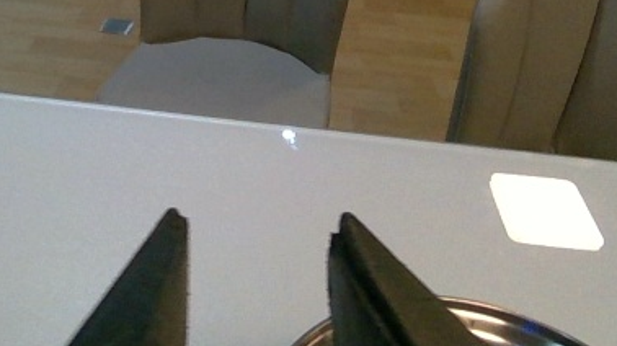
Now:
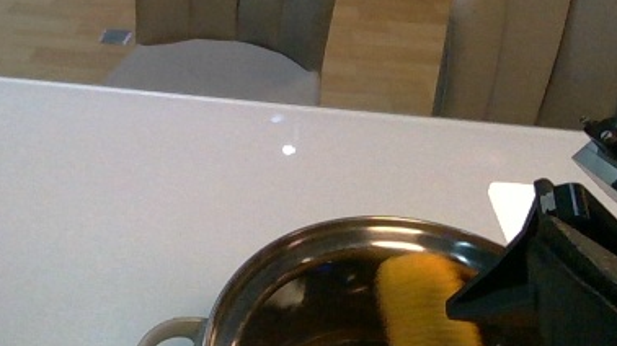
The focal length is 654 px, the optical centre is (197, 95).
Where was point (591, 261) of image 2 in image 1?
on the gripper
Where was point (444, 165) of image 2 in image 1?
[474, 200]
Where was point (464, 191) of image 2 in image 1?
[496, 230]
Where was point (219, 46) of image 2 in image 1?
[226, 45]
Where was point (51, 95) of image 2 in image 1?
[55, 114]
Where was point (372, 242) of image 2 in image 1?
hidden
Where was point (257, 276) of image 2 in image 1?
out of view
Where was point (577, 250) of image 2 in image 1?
on the gripper
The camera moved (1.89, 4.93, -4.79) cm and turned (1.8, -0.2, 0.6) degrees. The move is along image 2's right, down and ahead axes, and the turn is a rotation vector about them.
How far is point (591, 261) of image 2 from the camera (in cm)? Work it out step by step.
Match in image 1: it moves with the camera, so can't triangulate
Depth by eye ≈ 8.6 cm
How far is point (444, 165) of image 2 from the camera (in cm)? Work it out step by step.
Match in image 1: (474, 200)
Lens distortion: small
With the camera's turn undone = (474, 200) rotated by (-1.8, 0.2, -0.6) degrees = (479, 218)
Shift in y = 218 − 165 = 53 px
Pixels from centre = 218 − 95 = 123 px
Depth = (focal length × move down − pixels from centre × move ahead) ÷ shift = (654 × 4.93 − 123 × (-4.79)) ÷ 53 = (3224.22 − (-589.17)) ÷ 53 = 3813.39 ÷ 53 = 72.0 cm
